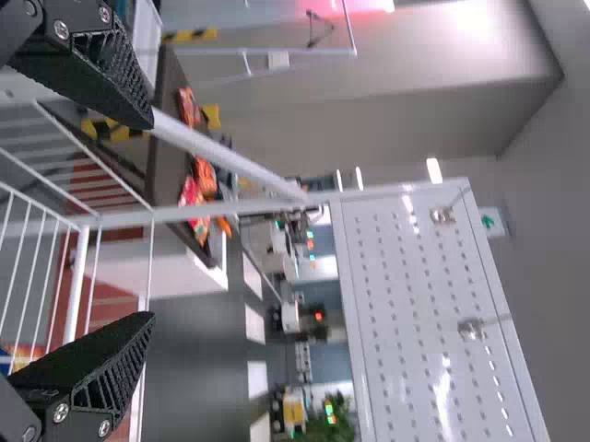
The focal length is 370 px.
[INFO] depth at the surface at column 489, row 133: 8 ft
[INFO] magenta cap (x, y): No magenta cap in view
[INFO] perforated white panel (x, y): column 424, row 304
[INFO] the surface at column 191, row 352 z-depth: 11 ft
